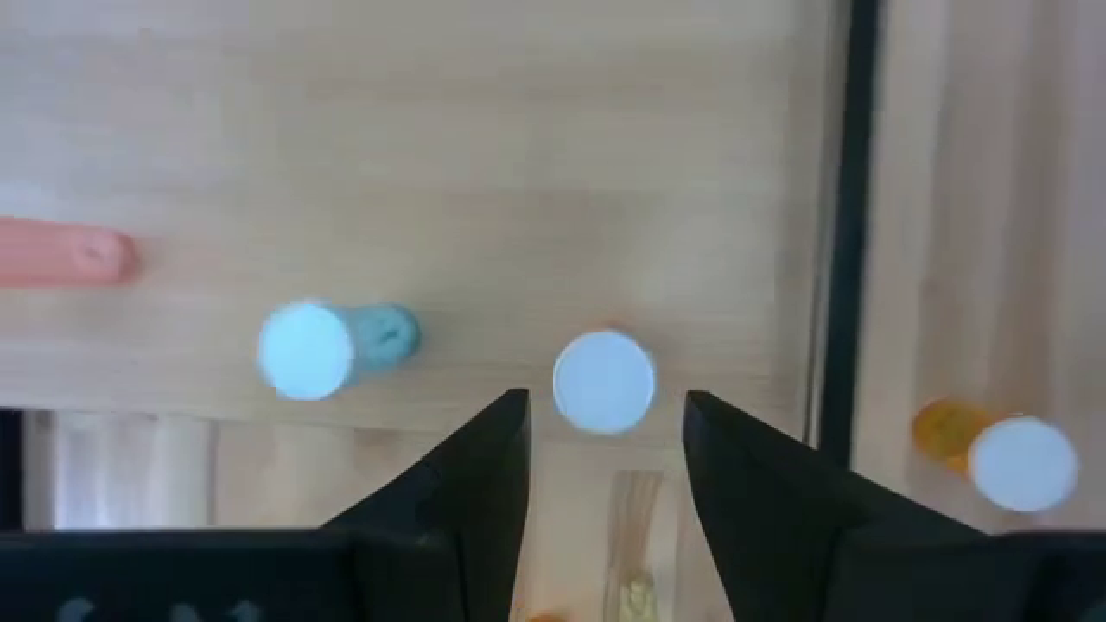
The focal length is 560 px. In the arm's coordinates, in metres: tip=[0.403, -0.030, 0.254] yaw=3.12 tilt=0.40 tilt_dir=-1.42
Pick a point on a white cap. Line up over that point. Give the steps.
White cap: at (1023, 460)
Going straight down, the gripper lands at: (607, 396)
Offset right in the picture ≈ 0.205 m
Offset up in the picture ≈ -0.046 m
Picture right, in the arm's axes = (cos(yaw), sin(yaw)) = (cos(3.12), sin(3.12)) = (-1.000, 0.022)
Picture up, in the arm's axes = (-sin(yaw), cos(yaw)) = (-0.022, -1.000)
Move = offset right × picture right + offset up × picture up = 0.205 × (-1.000, 0.022) + (-0.046) × (-0.022, -1.000) = (-0.204, 0.051) m
New position = tip + move = (0.403, -0.030) + (-0.204, 0.051) = (0.199, 0.021) m
Length of the move = √((-0.204)² + 0.051²) = 0.210 m
Lined up to begin with (within 0.02 m)? 0.210 ≥ 0.02, so no
